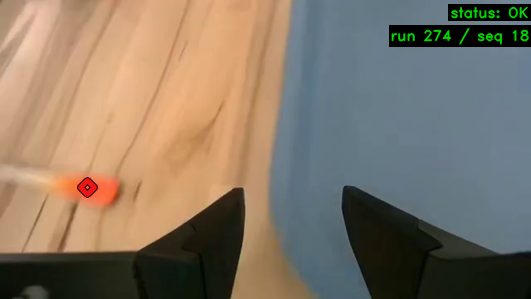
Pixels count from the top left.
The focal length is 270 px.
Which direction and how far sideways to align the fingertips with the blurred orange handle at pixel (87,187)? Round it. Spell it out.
Twelve centimetres to the left.
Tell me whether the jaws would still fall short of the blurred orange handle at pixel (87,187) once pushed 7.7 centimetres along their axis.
Nope.
